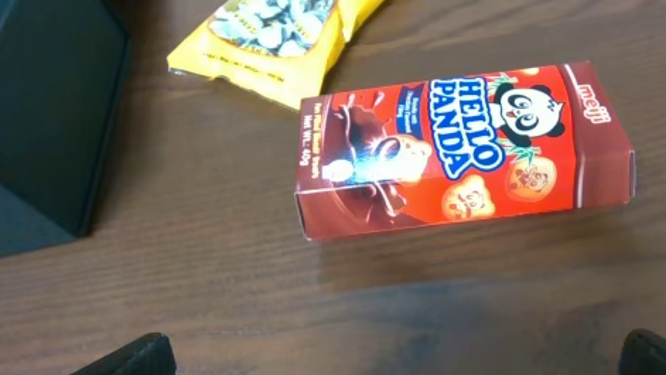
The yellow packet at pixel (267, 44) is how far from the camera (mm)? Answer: 279mm
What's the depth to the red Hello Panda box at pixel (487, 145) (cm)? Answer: 19.2cm
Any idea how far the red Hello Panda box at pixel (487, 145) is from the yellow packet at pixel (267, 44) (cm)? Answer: 16.1cm
